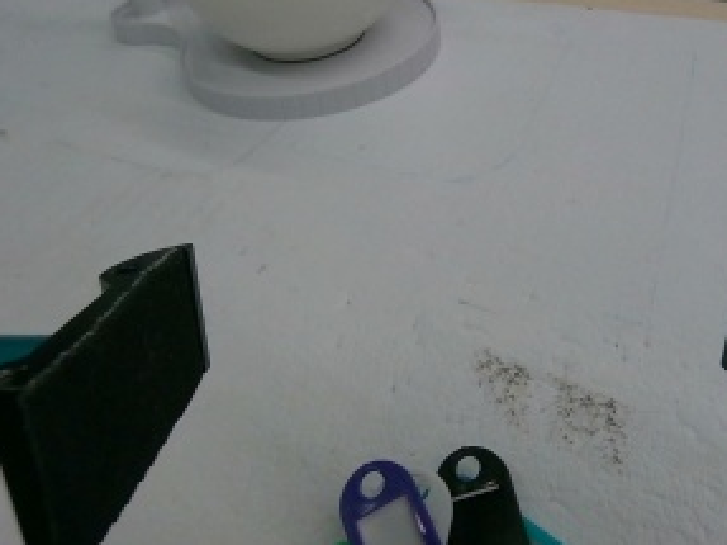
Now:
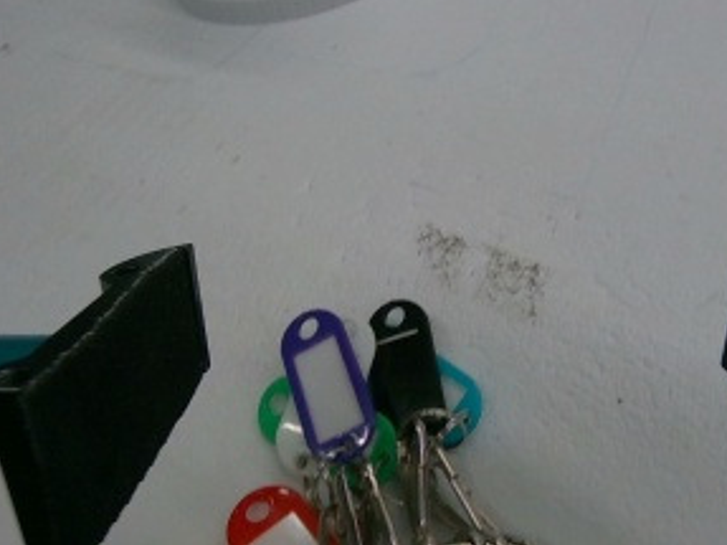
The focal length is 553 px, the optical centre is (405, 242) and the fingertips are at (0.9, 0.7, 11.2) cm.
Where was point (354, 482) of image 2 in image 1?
out of view
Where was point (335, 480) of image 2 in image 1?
out of view
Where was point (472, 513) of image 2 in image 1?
out of view
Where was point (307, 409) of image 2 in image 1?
out of view
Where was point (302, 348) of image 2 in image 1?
[367, 510]
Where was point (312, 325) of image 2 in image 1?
[376, 480]
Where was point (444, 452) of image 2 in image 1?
out of view
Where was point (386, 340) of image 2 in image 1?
[460, 497]
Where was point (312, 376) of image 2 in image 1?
[379, 542]
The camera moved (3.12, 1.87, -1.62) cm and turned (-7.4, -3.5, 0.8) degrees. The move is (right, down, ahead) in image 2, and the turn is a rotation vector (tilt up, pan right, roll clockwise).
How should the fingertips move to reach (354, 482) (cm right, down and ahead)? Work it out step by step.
In image 1: out of view, so can't triangulate
Depth ≈ 14.5 cm
Right of the camera = (x - centre x) * depth / focal length = (354 - 405) * 14.5 / 553 = -1.3 cm
Down from the camera = (y - centre y) * depth / focal length = (482 - 242) * 14.5 / 553 = 6.3 cm
Offset = (right, down, depth) - fingertips = (-1.3, 6.3, 14.5) - (0.9, 0.7, 11.2) = (-2.2, 5.6, 3.3) cm
Between the fingers? no
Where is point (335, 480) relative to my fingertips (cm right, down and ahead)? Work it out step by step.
In image 1: out of view, so can't triangulate
Depth ≈ 14.4 cm
Right of the camera = (x - centre x) * depth / focal length = (335 - 405) * 14.4 / 553 = -1.8 cm
Down from the camera = (y - centre y) * depth / focal length = (480 - 242) * 14.4 / 553 = 6.2 cm
Offset = (right, down, depth) - fingertips = (-1.8, 6.2, 14.4) - (0.9, 0.7, 11.2) = (-2.7, 5.5, 3.2) cm
Between the fingers? no
